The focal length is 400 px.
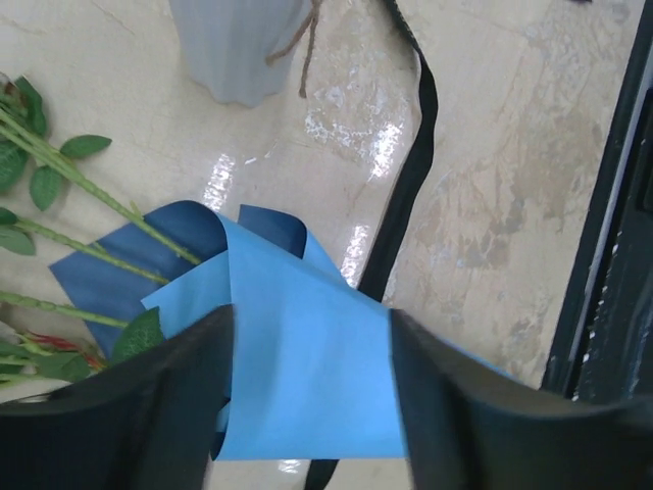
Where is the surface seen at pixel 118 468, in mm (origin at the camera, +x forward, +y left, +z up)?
(63, 34, -35)

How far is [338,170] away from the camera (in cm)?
32.7

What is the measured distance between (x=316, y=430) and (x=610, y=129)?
0.40m

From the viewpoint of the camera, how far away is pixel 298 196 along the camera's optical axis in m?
0.32

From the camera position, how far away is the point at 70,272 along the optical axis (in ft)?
0.92

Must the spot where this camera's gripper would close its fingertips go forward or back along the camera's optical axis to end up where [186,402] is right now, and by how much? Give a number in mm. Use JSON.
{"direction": "back", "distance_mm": 56}

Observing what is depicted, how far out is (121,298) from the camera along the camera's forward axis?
28.8 centimetres

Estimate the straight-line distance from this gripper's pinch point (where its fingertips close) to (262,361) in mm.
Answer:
98

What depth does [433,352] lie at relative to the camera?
9.8cm

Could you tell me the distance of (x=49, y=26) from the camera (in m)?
0.27

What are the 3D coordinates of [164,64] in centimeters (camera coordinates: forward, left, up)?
(29.2, 12.5, 13.6)

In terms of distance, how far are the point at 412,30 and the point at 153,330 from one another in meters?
0.31

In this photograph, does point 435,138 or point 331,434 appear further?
point 435,138

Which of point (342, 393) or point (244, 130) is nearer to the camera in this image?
point (342, 393)

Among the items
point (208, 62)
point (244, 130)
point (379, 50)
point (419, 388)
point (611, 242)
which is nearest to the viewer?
point (419, 388)

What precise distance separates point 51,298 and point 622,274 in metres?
0.51

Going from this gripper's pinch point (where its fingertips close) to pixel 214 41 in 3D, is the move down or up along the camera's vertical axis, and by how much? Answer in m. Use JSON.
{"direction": "up", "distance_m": 0.131}

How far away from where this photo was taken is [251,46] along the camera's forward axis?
0.20m

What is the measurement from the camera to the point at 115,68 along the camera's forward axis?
283 millimetres

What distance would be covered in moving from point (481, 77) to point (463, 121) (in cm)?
4.5

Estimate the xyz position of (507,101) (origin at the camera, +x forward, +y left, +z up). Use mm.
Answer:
(366, -162, 136)

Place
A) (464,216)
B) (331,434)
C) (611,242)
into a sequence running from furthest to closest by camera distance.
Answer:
(611,242) > (464,216) > (331,434)

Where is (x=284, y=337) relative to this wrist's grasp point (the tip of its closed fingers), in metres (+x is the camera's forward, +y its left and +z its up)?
(0.088, 0.021, -0.028)

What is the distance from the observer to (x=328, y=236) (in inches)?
12.86

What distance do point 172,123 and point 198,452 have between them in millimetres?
256

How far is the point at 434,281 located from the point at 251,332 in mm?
186

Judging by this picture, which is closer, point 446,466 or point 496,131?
point 446,466
